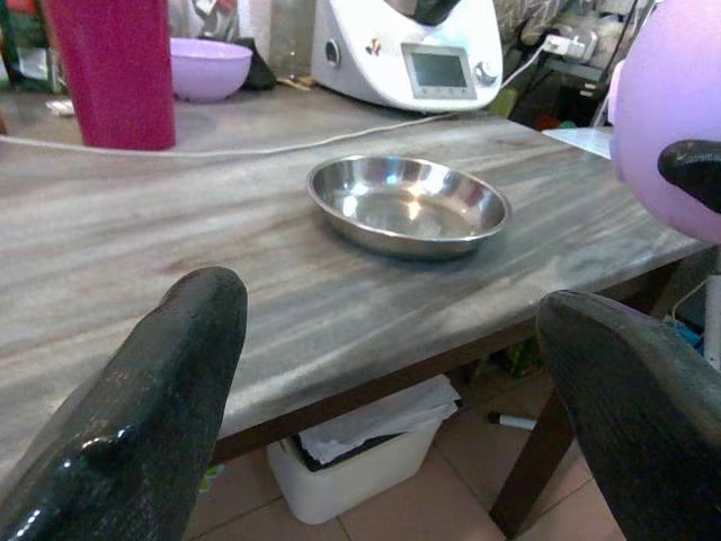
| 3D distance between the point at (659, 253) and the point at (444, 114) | 16.2 inches |
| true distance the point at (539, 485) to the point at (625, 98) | 29.3 inches |
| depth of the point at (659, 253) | 15.5 inches |
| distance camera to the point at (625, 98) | 8.6 inches |
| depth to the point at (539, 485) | 30.9 inches |
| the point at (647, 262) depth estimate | 15.0 inches |
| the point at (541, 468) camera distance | 30.4 inches |
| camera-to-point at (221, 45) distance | 25.6 inches |
